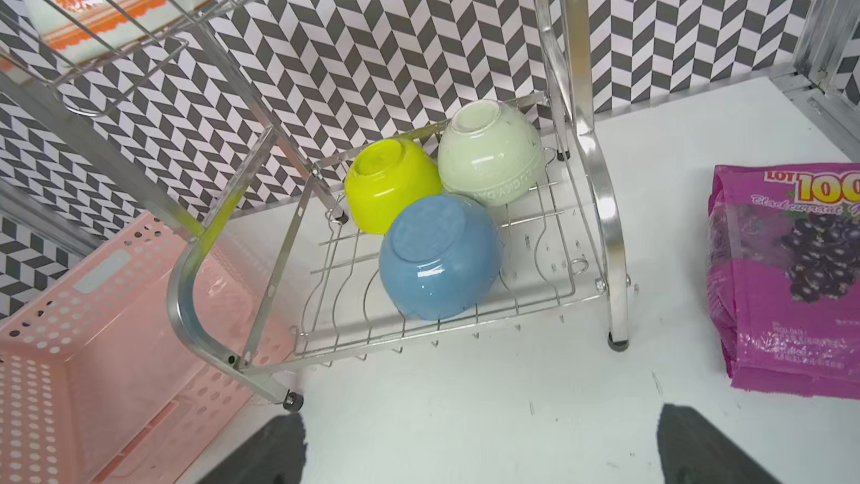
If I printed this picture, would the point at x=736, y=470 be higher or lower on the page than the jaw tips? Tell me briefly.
The point at x=736, y=470 is lower in the picture.

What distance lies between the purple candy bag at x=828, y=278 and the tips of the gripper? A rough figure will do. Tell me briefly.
Roughly 28 cm.

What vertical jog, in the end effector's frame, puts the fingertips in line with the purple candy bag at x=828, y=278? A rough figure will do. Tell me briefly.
You'd move 5 cm down.

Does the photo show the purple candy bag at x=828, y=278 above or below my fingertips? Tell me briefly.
In the photo, the purple candy bag at x=828, y=278 is above the fingertips.

